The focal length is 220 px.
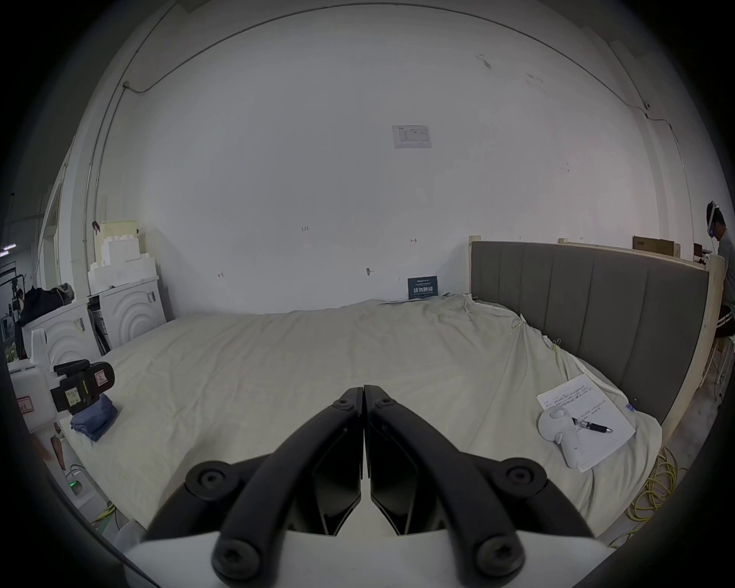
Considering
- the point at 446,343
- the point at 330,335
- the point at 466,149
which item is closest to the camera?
the point at 446,343

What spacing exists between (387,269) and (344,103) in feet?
3.544

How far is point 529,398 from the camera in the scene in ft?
1.116

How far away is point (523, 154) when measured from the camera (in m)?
1.029

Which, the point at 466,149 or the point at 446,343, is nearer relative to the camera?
the point at 446,343

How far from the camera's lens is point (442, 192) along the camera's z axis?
3.688 feet

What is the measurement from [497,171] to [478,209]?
31.7 centimetres

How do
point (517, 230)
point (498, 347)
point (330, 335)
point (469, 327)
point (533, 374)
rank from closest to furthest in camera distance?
point (533, 374) → point (498, 347) → point (469, 327) → point (330, 335) → point (517, 230)

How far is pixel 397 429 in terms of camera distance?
67mm

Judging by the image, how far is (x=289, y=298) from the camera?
4.151 feet

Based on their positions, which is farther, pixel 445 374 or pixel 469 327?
pixel 469 327

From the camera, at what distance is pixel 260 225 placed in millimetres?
1168

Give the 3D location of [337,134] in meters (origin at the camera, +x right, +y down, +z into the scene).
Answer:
(-0.179, -0.933, 1.044)

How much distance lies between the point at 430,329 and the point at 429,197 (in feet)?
2.589

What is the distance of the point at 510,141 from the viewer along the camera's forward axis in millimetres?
1014

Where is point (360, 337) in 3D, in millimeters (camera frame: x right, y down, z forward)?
(-28, 152, 768)

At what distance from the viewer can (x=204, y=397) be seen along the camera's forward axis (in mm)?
429

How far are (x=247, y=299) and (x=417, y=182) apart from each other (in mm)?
1263

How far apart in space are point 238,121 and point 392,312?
63.03 inches

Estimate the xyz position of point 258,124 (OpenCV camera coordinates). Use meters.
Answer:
(-0.703, -1.093, 1.004)

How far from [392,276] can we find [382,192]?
48.3cm

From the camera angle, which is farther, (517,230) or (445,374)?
(517,230)

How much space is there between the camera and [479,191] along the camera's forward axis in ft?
3.650
